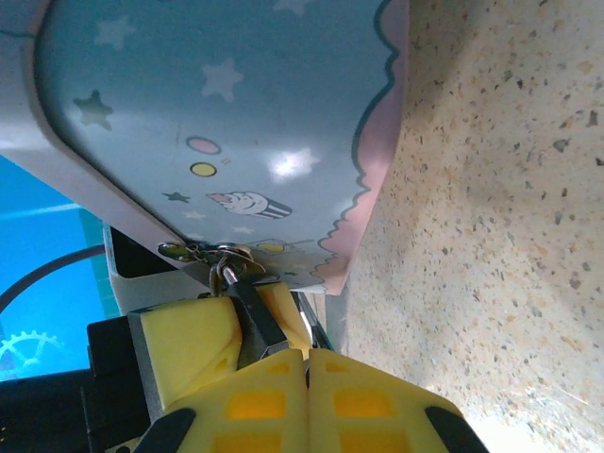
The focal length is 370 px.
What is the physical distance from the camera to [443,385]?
17.6 cm

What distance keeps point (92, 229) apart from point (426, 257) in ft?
2.386

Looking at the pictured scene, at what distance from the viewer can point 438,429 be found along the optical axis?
56 millimetres

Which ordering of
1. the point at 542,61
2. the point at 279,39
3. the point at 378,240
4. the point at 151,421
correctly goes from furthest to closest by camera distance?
the point at 378,240 → the point at 151,421 → the point at 542,61 → the point at 279,39

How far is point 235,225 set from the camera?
9.9cm

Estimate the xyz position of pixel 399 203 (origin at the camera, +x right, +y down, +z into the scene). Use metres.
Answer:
(0.050, -0.014, 0.193)

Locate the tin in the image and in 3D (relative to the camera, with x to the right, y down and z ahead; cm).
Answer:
(237, 123), at (-1.1, -1.7, 6.0)

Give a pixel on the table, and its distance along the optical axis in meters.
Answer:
(491, 236), 0.122 meters

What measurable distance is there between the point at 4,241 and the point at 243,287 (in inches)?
31.61

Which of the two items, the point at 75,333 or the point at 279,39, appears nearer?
the point at 279,39

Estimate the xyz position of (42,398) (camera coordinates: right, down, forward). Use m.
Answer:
(-0.143, 0.093, 0.201)

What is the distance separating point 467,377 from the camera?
0.499ft

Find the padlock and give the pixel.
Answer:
(251, 305)

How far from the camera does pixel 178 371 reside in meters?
0.118

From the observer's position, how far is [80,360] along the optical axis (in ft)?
2.468

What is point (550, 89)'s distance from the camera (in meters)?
0.090

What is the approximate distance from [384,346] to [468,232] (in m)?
0.147

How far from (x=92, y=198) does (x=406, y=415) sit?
79 millimetres

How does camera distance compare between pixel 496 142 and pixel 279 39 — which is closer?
pixel 279 39

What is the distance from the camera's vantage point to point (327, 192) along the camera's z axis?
2.98 inches
